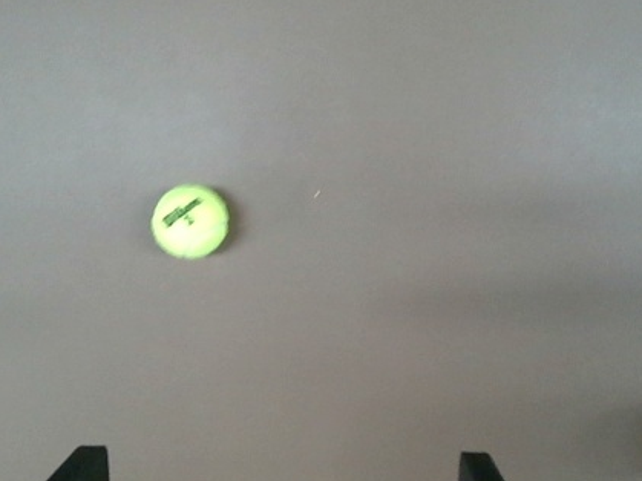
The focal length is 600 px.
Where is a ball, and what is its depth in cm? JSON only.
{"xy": [189, 222], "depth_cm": 53.9}
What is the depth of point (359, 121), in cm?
58.2
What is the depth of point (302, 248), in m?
0.602
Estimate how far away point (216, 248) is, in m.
0.604
